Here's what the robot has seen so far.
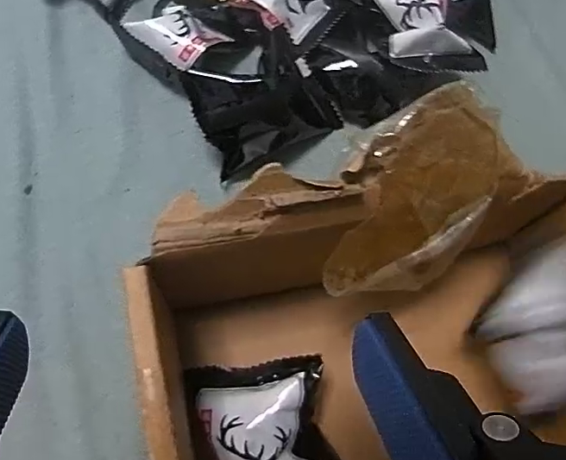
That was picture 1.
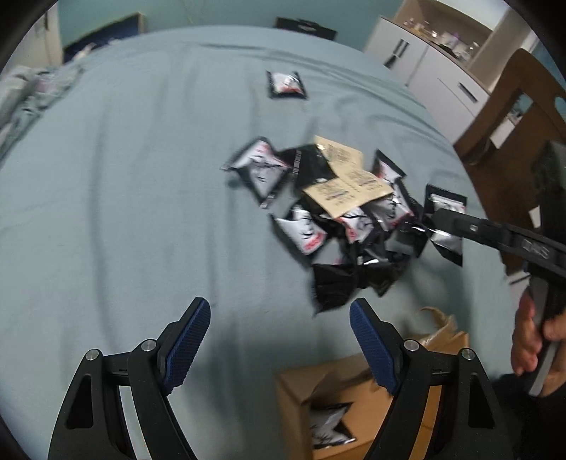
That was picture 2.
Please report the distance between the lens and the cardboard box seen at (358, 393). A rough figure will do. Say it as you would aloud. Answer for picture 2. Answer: Fourteen centimetres
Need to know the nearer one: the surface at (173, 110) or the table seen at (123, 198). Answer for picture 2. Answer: The table seen at (123, 198)
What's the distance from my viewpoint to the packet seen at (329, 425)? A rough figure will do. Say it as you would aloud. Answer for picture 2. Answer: Thirteen centimetres
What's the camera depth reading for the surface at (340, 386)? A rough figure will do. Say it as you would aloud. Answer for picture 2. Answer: Eleven centimetres
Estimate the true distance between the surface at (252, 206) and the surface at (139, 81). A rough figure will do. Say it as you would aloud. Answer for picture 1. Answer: Fourteen centimetres
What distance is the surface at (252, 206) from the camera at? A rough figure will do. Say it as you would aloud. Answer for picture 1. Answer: Fifteen centimetres
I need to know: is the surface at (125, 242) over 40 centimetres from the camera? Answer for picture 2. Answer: Nope
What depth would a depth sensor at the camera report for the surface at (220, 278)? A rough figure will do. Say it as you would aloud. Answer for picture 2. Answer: Eighteen centimetres
